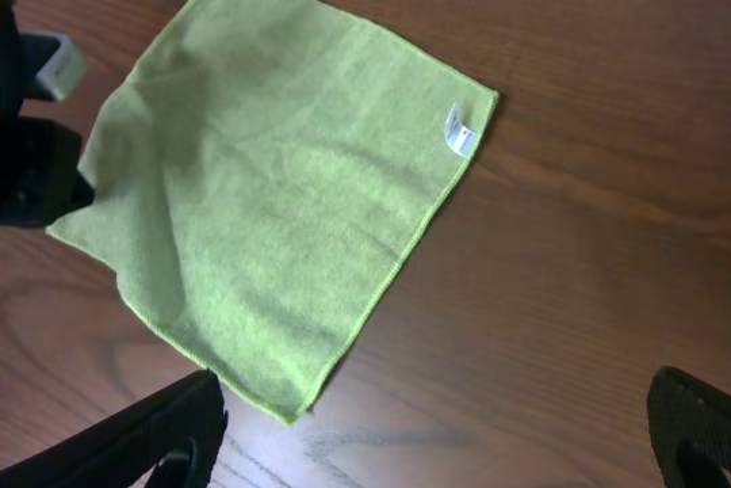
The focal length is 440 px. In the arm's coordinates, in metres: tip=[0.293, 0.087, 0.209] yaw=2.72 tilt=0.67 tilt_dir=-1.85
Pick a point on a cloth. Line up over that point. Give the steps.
Cloth: pixel (272, 167)
Where the gripper would land: (467, 364)
Offset right in the image ~ -0.154 m
Offset up in the image ~ 0.153 m
Image right, in the arm's axes = (cos(yaw), sin(yaw)) = (cos(2.72), sin(2.72)) = (-0.912, 0.409)
Image up, in the arm's axes = (-sin(yaw), cos(yaw)) = (-0.409, -0.912)
Move = offset right * image right + offset up * image up = -0.154 * (-0.912, 0.409) + 0.153 * (-0.409, -0.912) = (0.078, -0.203) m
New position = tip + move = (0.293, 0.087) + (0.078, -0.203) = (0.371, -0.116) m
Length of the move = sqrt(0.078**2 + (-0.203)**2) = 0.217 m
Lined up to begin with (within 0.02 m)? 0.217 >= 0.02, so no
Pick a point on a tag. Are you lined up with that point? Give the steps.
Tag: pixel (462, 137)
Where the gripper would land: (467, 364)
Offset right in the image ~ -0.001 m
Offset up in the image ~ 0.171 m
Image right, in the arm's axes = (cos(yaw), sin(yaw)) = (cos(2.72), sin(2.72)) = (-0.912, 0.409)
Image up, in the arm's axes = (-sin(yaw), cos(yaw)) = (-0.409, -0.912)
Move = offset right * image right + offset up * image up = -0.001 * (-0.912, 0.409) + 0.171 * (-0.409, -0.912) = (-0.069, -0.156) m
New position = tip + move = (0.293, 0.087) + (-0.069, -0.156) = (0.224, -0.069) m
Length of the move = sqrt((-0.069)**2 + (-0.156)**2) = 0.171 m
Lined up (within 0.02 m)? 0.171 >= 0.02, so no
